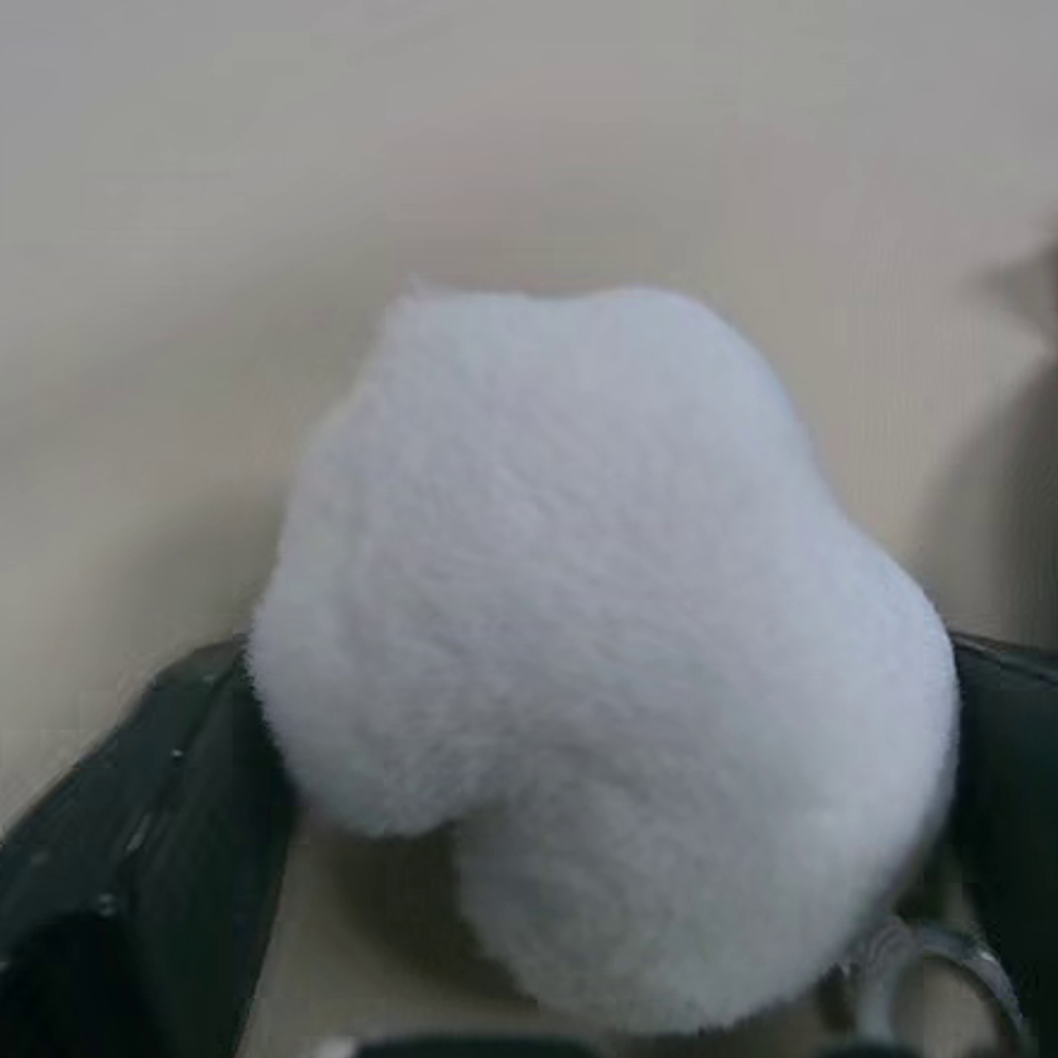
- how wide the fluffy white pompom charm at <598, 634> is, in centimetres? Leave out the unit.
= 6.1
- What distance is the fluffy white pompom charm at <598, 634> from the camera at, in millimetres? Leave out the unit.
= 69
